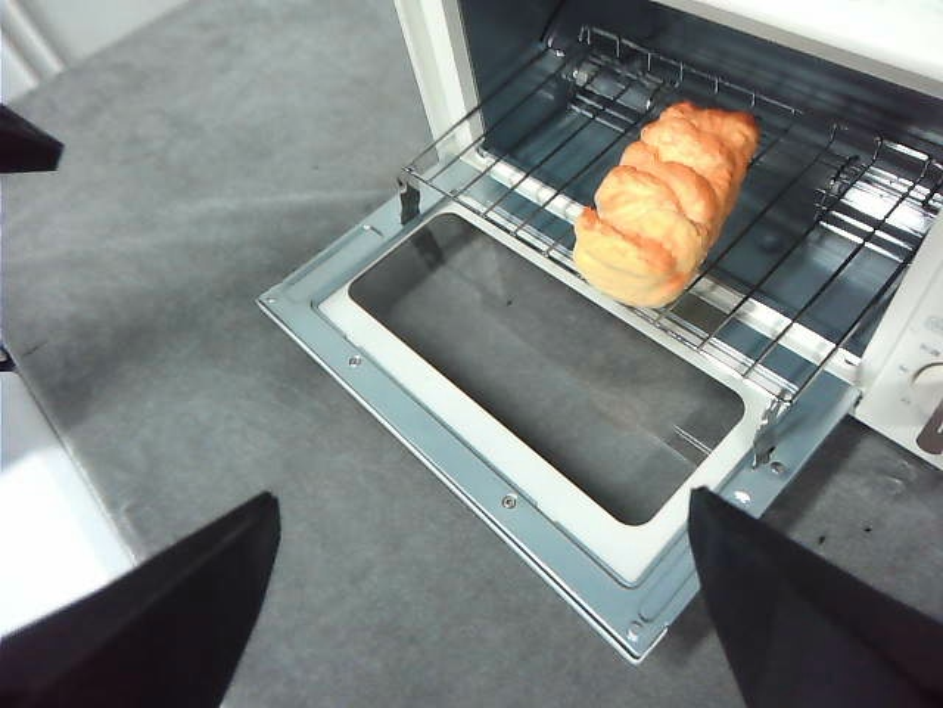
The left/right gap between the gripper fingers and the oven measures 0.050m to the right.
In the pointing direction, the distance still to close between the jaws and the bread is 0.187m.
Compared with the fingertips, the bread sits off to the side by 0.078m to the right.
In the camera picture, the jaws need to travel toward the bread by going up.
